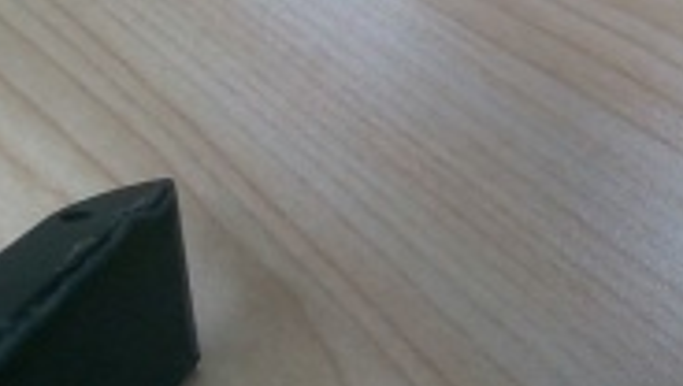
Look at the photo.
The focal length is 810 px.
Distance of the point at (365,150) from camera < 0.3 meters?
yes
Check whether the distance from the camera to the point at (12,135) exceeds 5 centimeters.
yes
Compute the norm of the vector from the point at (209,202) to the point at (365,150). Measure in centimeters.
~2.1 centimeters
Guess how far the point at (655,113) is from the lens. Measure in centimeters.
~10.5 centimeters
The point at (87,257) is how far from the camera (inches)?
~2.8 inches
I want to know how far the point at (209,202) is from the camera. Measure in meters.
~0.112 meters
